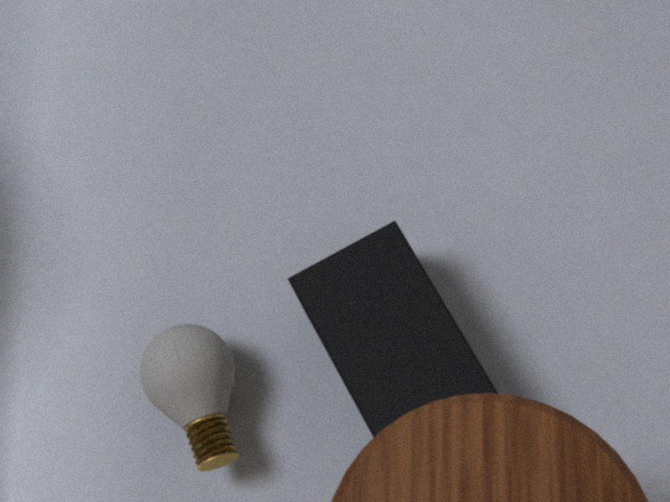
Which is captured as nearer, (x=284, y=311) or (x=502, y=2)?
(x=284, y=311)

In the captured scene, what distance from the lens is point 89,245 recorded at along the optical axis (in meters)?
0.354

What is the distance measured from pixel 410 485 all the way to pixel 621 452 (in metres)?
0.118

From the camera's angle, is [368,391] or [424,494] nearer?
[424,494]

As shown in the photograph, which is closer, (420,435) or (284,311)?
(420,435)

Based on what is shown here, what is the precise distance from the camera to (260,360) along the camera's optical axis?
335mm

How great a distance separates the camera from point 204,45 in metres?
0.372

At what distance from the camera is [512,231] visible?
1.109 ft

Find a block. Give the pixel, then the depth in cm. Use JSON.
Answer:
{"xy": [387, 328], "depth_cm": 30.4}

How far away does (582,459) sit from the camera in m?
0.212

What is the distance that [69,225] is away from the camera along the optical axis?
35.7 cm

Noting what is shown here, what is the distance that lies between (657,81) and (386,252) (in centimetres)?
10.3

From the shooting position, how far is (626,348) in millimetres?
323

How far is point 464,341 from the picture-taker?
0.300m

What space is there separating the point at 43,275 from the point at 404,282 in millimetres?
114

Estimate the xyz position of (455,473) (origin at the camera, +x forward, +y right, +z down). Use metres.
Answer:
(0.214, 0.022, 0.040)

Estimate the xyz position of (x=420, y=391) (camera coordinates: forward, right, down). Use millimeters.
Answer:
(297, 22, 36)

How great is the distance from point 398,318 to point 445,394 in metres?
0.023
